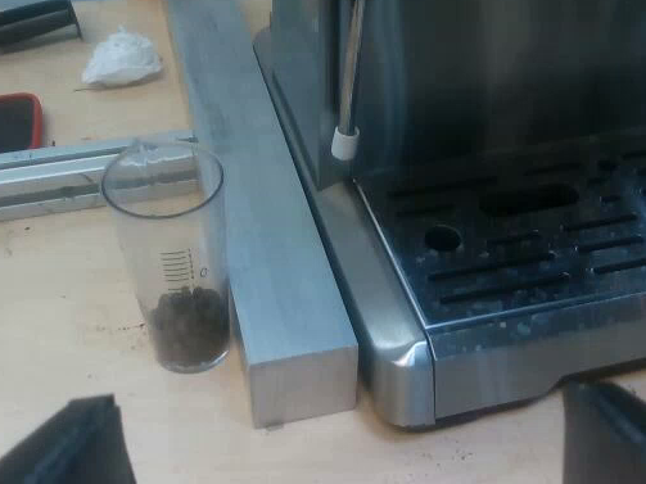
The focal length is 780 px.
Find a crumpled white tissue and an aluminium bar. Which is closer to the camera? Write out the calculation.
Crumpled white tissue: pixel (122, 58), depth ≈ 55.9 cm
Aluminium bar: pixel (261, 235), depth ≈ 39.6 cm
Compare the depths: 39.6 < 55.9
Answer: aluminium bar
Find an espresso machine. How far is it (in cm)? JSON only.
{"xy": [505, 132], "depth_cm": 43.0}
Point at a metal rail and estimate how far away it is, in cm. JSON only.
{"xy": [30, 177], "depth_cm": 45.8}
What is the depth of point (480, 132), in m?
0.425
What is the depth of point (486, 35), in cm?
38.4
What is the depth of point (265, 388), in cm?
35.3
